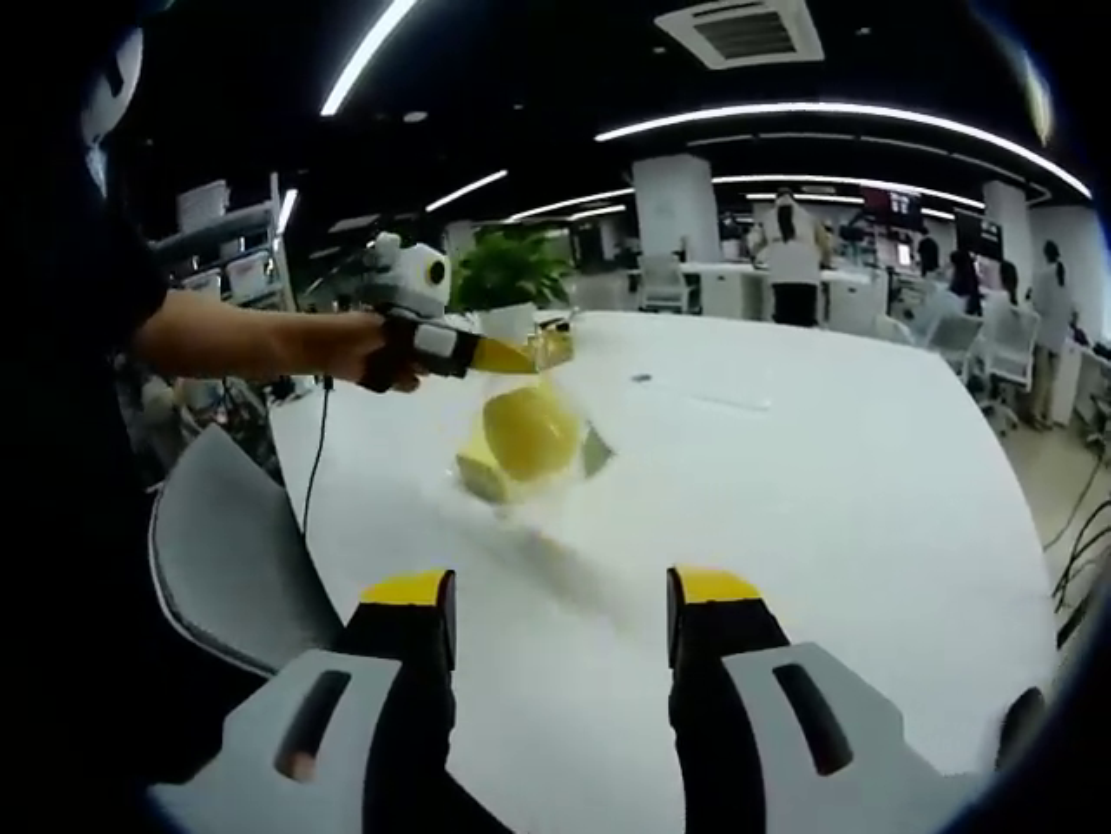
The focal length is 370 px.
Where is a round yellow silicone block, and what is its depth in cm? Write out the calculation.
Position in the image: (530, 426)
Endpoints: (518, 390), (548, 475)
Span in pixels = sqrt((548 - 518)^2 + (475 - 390)^2) = 90 px
Real span: about 6.8 cm
Distance = focal length * real span / span in pixels = 370 * 6.8 / 90 = 28.0 cm
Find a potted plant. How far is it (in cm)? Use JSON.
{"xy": [507, 277], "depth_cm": 86.2}
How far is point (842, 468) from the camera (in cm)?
32.8
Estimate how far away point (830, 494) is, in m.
0.30
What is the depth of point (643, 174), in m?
4.66
